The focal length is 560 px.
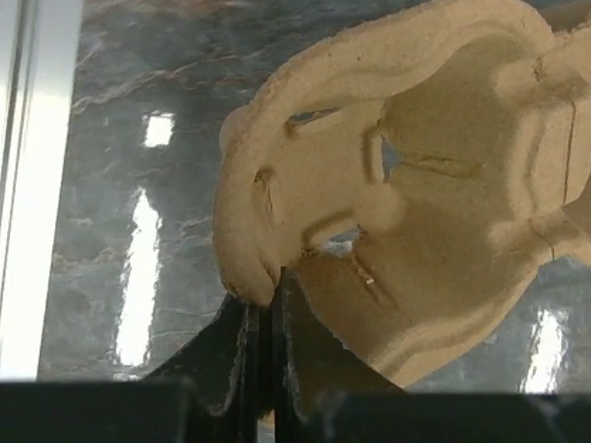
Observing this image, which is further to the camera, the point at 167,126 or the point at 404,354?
the point at 167,126

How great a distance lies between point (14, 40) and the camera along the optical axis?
23.1cm

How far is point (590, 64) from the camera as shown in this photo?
15.7 cm

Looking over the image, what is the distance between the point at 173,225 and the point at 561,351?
0.22m

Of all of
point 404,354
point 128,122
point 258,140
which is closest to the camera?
point 258,140

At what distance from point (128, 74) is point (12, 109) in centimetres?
5.3

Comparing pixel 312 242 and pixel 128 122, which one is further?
pixel 128 122

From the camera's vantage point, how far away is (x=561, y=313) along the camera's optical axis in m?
0.30

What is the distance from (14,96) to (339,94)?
0.590 ft

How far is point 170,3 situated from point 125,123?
0.06 m

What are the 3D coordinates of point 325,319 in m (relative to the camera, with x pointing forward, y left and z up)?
(0.161, -0.008, -0.028)

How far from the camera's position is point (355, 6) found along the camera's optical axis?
252 mm

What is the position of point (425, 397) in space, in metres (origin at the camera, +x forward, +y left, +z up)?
(0.034, -0.008, -0.011)

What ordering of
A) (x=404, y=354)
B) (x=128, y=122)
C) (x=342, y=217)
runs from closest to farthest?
(x=404, y=354), (x=342, y=217), (x=128, y=122)

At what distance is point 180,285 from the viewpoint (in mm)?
264

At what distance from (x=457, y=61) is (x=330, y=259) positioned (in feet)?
0.23

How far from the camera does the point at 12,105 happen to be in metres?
0.24

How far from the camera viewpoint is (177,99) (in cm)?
24.6

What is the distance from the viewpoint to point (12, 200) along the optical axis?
245 millimetres

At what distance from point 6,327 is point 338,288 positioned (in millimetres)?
175

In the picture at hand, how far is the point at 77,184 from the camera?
0.809 ft

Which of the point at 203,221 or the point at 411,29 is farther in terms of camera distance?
the point at 203,221

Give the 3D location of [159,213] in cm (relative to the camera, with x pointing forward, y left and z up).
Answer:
(25.5, 6.3, 0.4)
